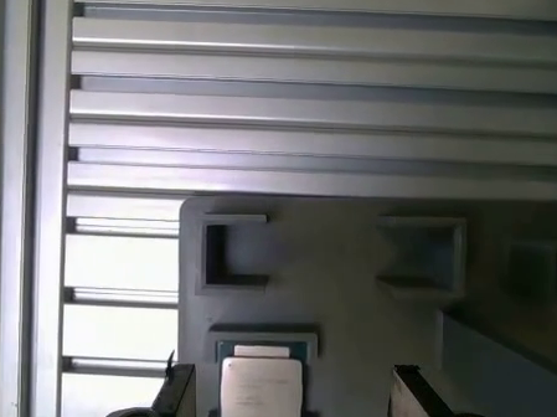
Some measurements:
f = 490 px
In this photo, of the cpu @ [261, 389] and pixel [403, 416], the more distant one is the cpu @ [261, 389].
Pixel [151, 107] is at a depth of 27 cm.
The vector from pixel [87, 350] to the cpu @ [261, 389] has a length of 10 cm.
